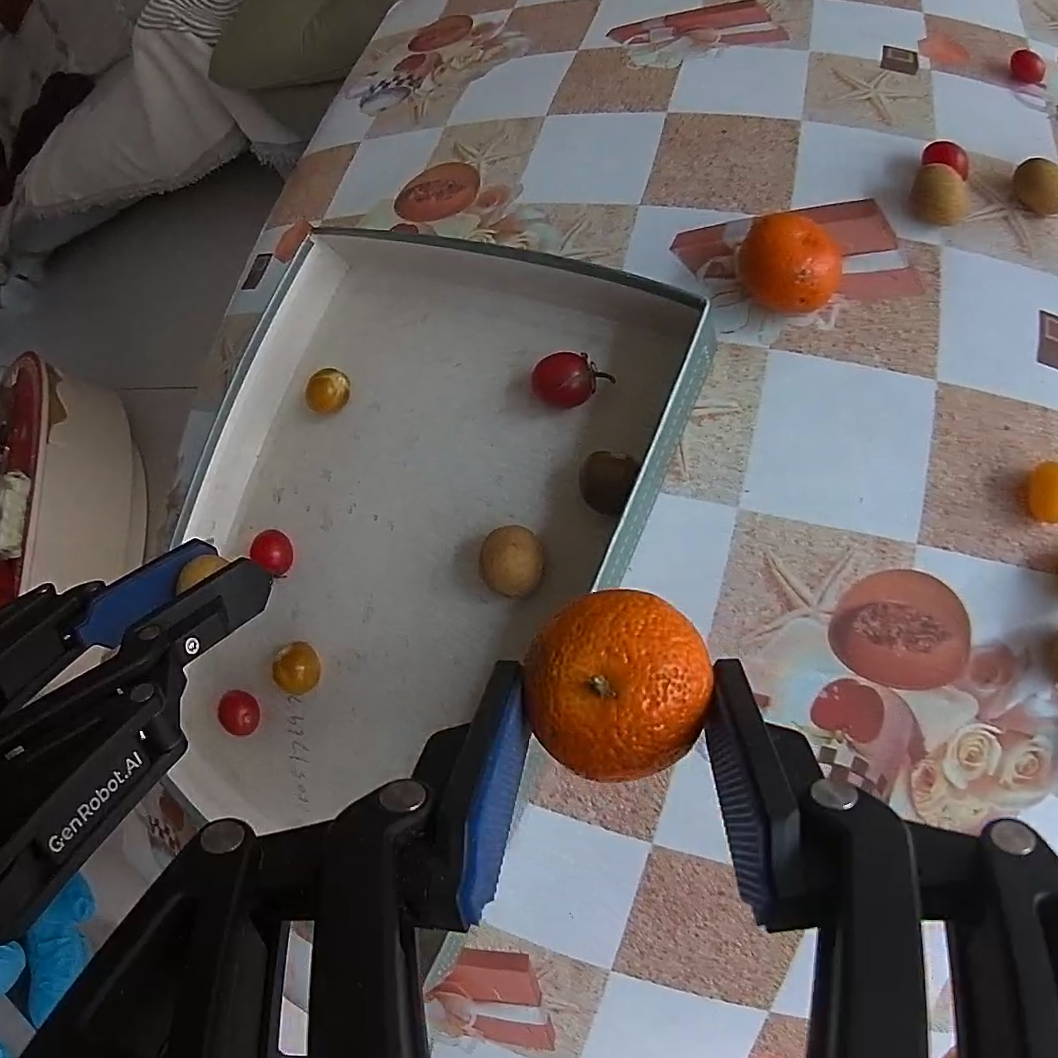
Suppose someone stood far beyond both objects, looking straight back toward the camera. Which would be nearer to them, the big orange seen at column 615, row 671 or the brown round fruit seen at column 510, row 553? The brown round fruit.
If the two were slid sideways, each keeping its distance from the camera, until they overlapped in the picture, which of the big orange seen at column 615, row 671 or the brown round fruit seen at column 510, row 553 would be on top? The big orange.
